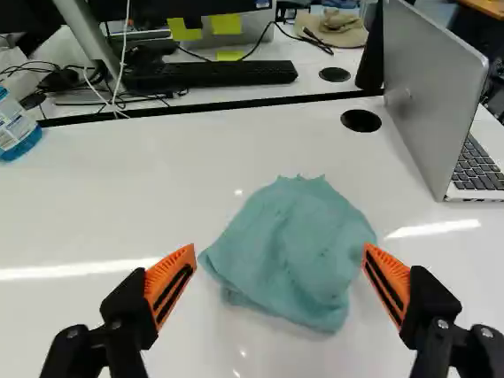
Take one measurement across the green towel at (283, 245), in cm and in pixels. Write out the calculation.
True span ≈ 17.8 cm
Edge pixels: (242, 210), (348, 301)
Span in pixels = sqrt((348 - 242)^2 + (301 - 210)^2) = 140 px
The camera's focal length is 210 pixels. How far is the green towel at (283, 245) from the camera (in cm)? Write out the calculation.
Depth = focal length * true span / span in pixels = 210 * 17.8 / 140 = 26.7 cm
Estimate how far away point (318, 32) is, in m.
0.751
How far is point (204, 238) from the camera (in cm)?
30.2
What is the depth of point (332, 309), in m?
0.226
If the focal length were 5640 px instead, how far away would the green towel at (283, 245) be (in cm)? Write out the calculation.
Depth = focal length * true span / span in pixels = 5640 * 17.8 / 140 = 717.1 cm
